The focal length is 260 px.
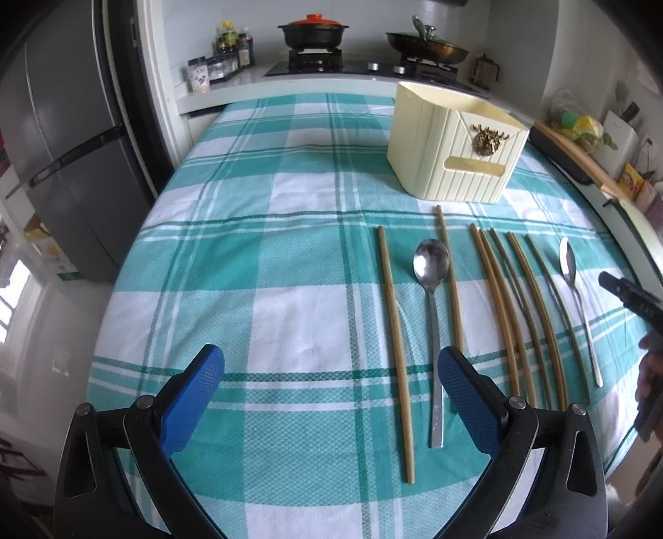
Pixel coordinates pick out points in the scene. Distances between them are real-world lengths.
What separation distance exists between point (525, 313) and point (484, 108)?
30.7cm

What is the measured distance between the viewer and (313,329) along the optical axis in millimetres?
197

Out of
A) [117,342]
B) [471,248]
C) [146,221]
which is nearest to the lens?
[117,342]

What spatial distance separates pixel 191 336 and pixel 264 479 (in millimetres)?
127

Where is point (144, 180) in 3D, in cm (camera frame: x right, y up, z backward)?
(-60.1, 30.6, -63.4)

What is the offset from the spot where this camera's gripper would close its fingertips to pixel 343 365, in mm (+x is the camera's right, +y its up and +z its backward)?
(11, -32, -50)

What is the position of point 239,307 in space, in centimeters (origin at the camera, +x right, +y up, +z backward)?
(-7.6, -2.8, -20.7)

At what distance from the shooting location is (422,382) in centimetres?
17.1

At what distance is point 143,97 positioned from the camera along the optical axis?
1.373ft

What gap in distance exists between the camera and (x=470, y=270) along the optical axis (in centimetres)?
23.5

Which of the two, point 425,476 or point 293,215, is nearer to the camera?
point 425,476

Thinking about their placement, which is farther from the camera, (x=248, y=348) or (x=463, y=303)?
(x=463, y=303)

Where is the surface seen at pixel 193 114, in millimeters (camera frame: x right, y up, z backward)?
(-398, 471, -566)

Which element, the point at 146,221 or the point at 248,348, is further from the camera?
the point at 146,221

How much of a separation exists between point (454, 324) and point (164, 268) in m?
0.29

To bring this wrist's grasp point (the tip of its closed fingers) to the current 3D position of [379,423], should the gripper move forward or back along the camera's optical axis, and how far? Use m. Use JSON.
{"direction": "forward", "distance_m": 0.023}

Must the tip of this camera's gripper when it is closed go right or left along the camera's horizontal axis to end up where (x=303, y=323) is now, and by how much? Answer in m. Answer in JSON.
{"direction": "left", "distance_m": 0.020}

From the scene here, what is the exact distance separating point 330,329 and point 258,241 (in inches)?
4.62

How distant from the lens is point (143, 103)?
433 mm

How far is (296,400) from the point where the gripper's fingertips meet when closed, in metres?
0.07

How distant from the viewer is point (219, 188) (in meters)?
0.31

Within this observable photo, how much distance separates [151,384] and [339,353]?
0.525ft

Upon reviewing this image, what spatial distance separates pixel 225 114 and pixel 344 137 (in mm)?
342

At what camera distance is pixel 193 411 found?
0.247 ft

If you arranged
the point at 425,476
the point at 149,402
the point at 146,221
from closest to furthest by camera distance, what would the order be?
the point at 149,402 → the point at 425,476 → the point at 146,221

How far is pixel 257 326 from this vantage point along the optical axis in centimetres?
19.7

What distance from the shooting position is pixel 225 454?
135mm
